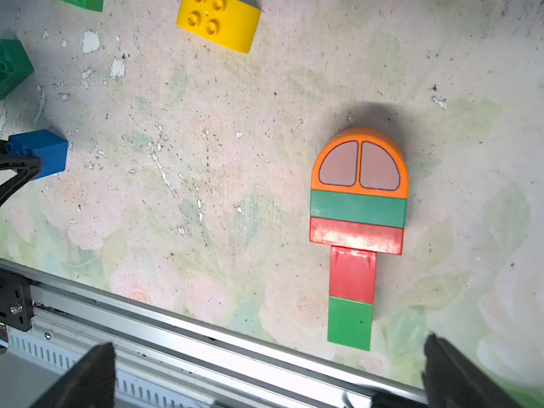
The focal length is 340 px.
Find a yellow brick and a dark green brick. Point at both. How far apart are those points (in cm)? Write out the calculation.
Yellow brick: at (215, 16), depth ≈ 24.8 cm
Dark green brick: at (349, 313), depth ≈ 25.3 cm
Gap across the image ≈ 22.7 cm
Depth gap = 25.3 − 24.8 = 0.5 cm
Straight-line distance = √(gap across the image² + depth gap²) = √(22.7² + 0.5²) = 22.7 cm
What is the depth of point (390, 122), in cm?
24.3
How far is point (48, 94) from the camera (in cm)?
34.5
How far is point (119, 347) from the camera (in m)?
0.389
